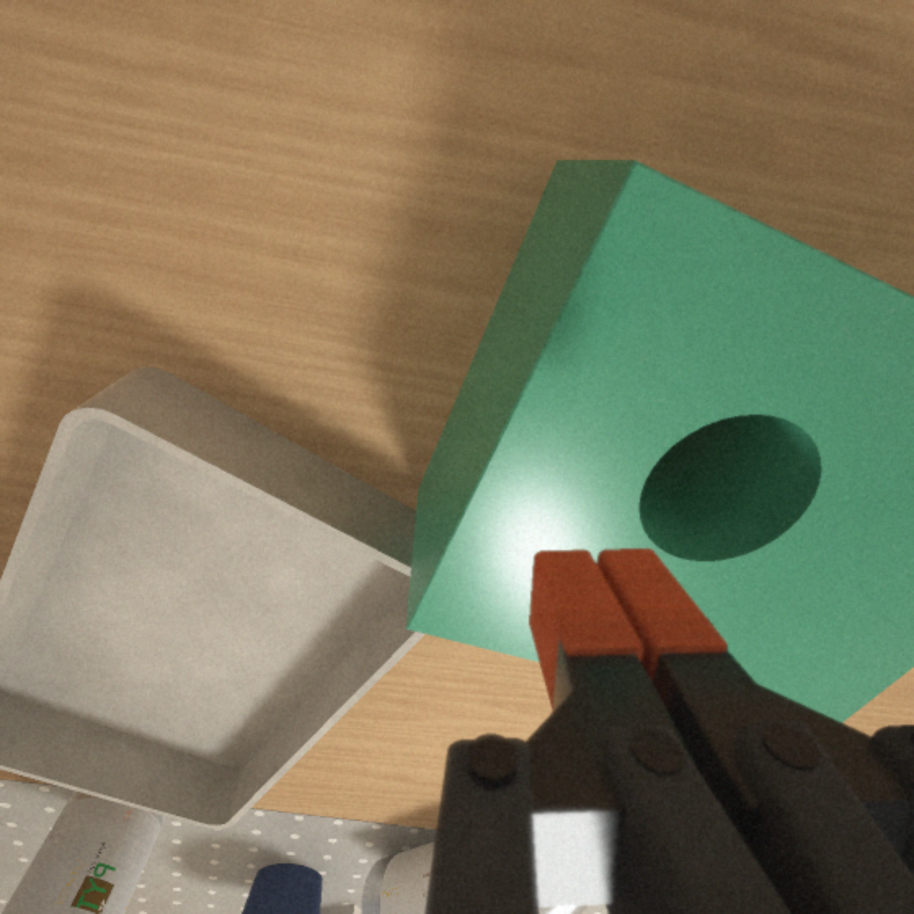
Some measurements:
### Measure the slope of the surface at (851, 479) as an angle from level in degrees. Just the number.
0

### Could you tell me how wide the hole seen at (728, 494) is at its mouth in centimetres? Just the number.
4.3

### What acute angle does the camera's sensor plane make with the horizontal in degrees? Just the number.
30

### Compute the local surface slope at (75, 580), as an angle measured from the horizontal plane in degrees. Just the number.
0

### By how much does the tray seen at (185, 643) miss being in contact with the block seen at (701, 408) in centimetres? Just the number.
1.0

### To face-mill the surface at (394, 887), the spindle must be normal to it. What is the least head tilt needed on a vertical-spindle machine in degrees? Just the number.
87

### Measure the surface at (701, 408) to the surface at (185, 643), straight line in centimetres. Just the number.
25.0

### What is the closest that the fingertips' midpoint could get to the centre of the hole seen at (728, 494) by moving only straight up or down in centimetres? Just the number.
4.4

